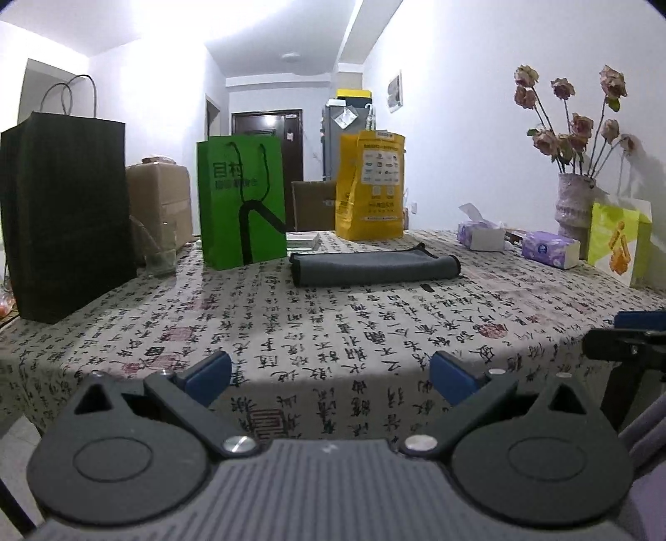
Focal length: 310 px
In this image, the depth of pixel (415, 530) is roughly 3.5 cm.
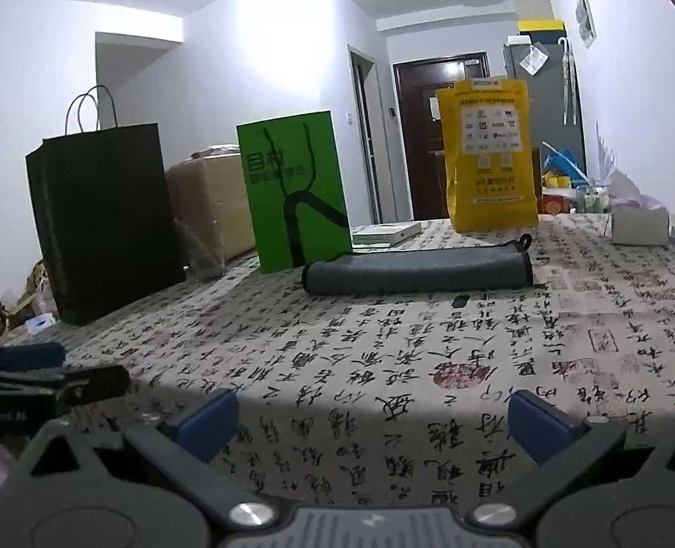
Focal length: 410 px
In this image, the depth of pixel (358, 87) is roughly 391.1 cm.
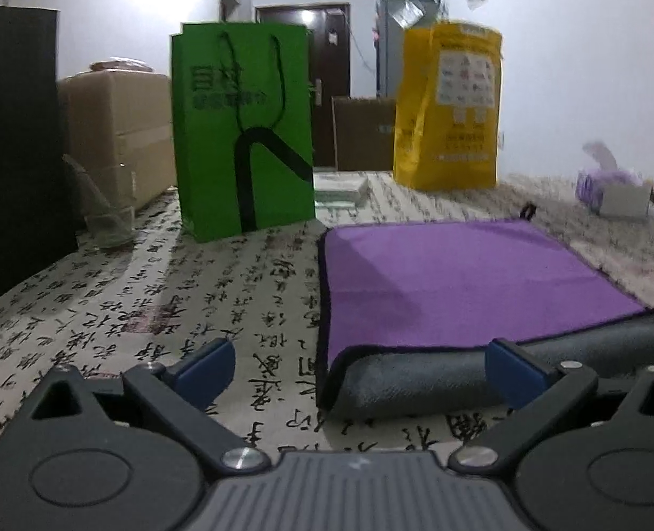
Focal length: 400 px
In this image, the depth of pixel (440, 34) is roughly 57.6 cm.
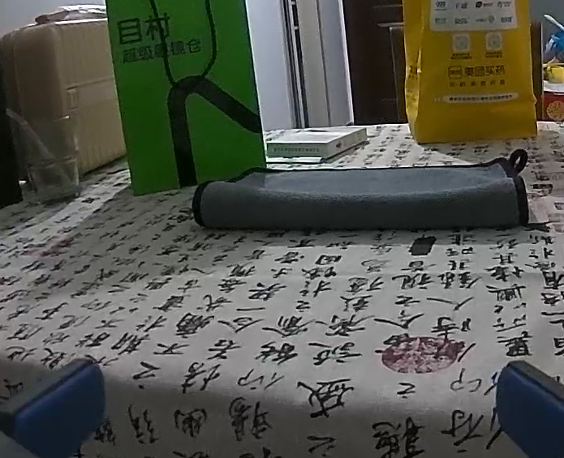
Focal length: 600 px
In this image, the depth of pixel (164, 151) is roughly 72.2 cm.
